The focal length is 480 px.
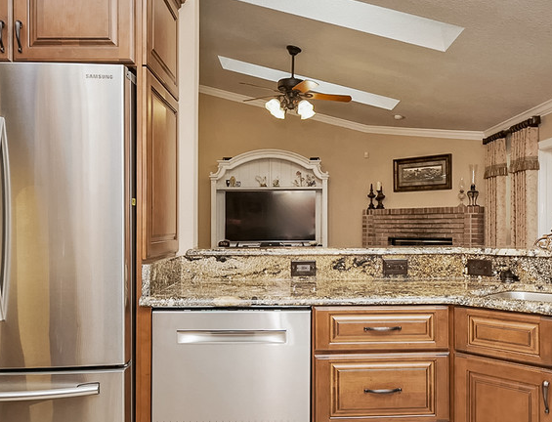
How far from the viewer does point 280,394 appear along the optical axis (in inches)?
71.7

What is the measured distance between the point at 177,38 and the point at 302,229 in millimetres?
4591

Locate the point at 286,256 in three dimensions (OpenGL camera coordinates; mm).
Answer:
(64, -234, -2452)

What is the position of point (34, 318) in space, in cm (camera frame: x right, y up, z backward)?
(-82, -38, -176)

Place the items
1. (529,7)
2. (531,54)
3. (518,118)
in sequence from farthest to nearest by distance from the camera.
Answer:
(518,118) → (531,54) → (529,7)

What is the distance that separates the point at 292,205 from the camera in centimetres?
693

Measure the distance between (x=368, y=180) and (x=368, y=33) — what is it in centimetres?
341

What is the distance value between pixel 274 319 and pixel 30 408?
34.7 inches

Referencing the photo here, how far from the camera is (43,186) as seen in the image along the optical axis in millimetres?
1778

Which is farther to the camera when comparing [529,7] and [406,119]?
[406,119]

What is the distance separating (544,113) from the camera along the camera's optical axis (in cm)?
481

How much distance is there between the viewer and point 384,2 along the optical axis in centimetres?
328

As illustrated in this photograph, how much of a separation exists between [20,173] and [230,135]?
227 inches

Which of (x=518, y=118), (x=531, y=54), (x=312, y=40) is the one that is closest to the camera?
(x=531, y=54)

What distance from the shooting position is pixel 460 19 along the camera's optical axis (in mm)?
3202

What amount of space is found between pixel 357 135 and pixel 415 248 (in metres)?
4.95

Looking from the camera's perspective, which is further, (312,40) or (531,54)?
(312,40)

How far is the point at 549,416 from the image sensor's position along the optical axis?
1.48 meters

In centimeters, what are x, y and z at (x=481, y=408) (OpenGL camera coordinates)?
(77, -74, -167)

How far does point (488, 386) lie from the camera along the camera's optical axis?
5.41 feet

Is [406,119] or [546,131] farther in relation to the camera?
[406,119]

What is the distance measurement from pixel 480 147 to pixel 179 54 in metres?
4.83

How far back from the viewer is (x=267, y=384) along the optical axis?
1825mm
